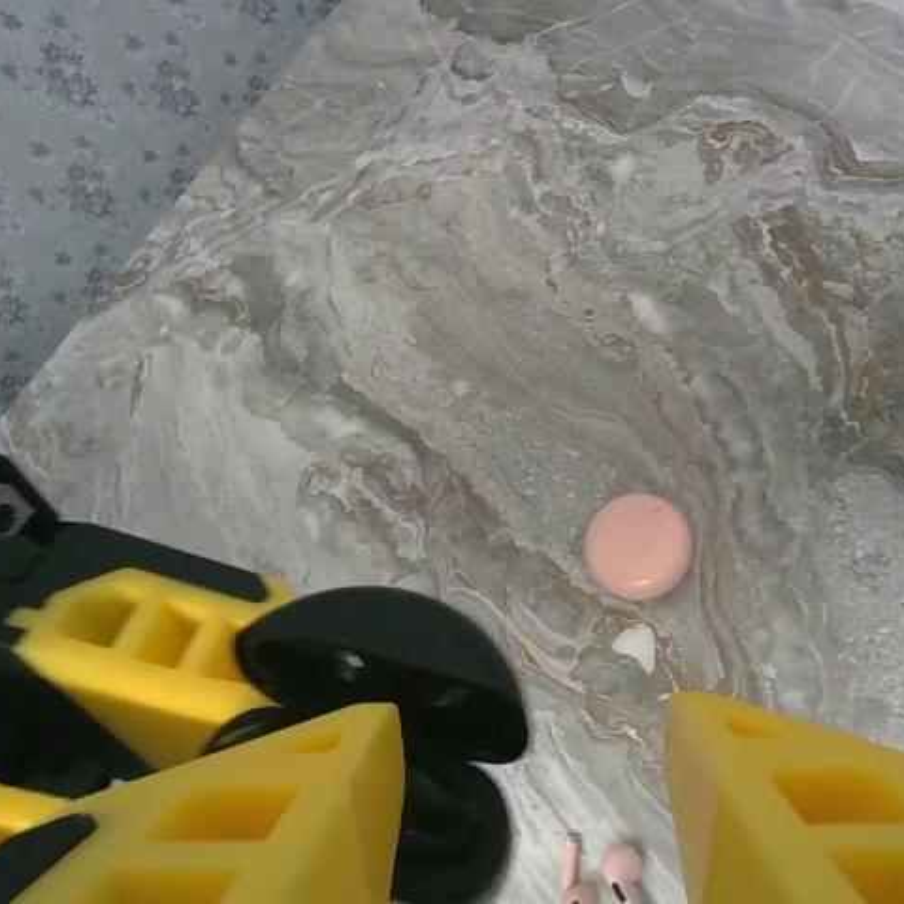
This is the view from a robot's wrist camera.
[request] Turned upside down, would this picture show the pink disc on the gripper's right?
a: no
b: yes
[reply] a
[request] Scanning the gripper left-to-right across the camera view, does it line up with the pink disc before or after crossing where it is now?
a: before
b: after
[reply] b
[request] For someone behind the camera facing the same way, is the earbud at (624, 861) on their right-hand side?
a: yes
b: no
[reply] a
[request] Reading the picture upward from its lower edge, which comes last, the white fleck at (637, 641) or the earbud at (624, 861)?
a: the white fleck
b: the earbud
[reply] a
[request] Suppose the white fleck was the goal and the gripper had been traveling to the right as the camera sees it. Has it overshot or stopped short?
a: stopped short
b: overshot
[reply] a
